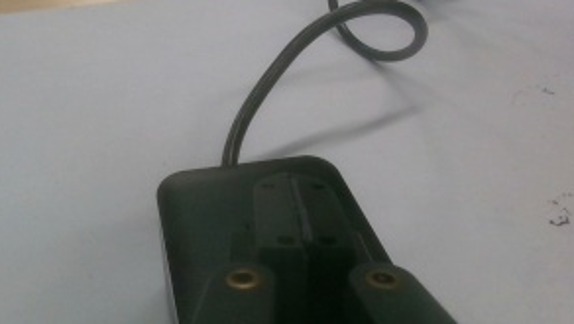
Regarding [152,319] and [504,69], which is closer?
[152,319]

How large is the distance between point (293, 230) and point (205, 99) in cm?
18.7

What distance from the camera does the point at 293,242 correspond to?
8.1 cm

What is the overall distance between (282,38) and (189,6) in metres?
0.081

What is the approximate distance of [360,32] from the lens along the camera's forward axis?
34.6 cm

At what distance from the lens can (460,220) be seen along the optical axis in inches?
8.48

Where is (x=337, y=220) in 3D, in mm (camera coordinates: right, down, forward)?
(10, 12, 90)

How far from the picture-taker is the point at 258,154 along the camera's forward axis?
22.9 centimetres

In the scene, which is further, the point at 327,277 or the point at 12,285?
the point at 12,285

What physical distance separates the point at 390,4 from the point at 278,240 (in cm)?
17.6

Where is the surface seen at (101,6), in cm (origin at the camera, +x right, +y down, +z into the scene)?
(-14.3, -11.9, 32.2)

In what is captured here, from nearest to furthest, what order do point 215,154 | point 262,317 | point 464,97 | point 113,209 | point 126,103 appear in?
point 262,317
point 113,209
point 215,154
point 126,103
point 464,97

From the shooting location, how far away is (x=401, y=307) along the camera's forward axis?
0.221 feet

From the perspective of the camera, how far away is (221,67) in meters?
0.284

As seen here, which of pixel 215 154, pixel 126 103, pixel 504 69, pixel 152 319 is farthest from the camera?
pixel 504 69

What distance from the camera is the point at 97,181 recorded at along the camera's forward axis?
19.9 centimetres

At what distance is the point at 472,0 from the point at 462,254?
12.07 inches

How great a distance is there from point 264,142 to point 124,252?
0.097 metres

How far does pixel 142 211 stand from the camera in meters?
0.190

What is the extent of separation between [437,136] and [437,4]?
195 mm

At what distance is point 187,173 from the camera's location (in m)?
0.131

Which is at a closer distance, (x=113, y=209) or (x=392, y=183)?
(x=113, y=209)

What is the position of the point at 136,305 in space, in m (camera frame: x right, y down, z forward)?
(-0.058, 0.056, 0.158)
